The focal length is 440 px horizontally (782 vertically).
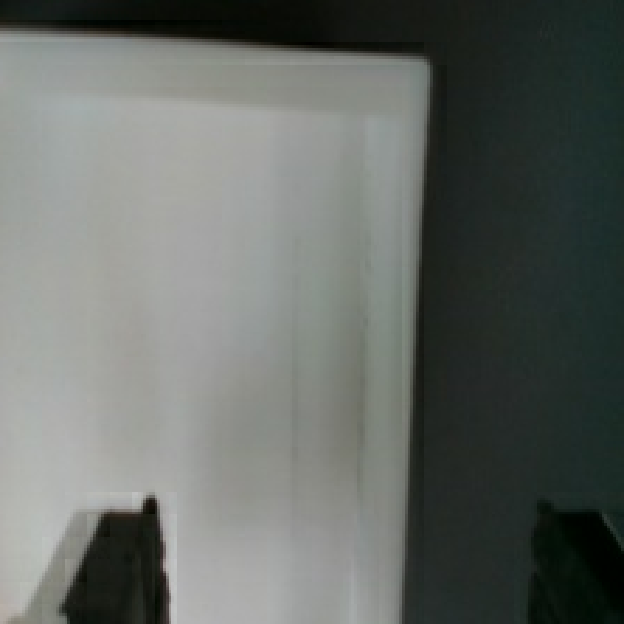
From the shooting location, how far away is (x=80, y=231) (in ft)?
0.589

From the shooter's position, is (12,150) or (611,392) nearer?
(12,150)

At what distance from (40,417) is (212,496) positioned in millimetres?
75

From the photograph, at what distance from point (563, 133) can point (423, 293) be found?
0.068m

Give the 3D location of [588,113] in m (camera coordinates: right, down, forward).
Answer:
(0.114, -0.046, 0.182)

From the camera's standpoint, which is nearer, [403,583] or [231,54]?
[231,54]

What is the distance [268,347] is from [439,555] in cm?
10.1

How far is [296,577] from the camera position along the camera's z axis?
0.691ft

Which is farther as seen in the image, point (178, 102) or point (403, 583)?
point (403, 583)

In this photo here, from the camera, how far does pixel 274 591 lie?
211 mm

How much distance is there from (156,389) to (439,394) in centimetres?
12.5

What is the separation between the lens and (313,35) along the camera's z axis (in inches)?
6.75

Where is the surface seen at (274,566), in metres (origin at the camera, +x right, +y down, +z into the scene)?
(-0.018, 0.067, 0.209)

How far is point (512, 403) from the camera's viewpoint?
0.665 ft

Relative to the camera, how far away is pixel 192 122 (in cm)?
17.5

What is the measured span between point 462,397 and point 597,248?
0.222ft

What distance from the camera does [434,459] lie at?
0.205m

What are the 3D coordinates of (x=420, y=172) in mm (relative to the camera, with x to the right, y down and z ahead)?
(45, -32, 183)

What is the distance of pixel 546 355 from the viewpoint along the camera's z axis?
19.9cm

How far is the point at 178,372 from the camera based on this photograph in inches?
7.51

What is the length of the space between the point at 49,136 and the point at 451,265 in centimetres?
16.5
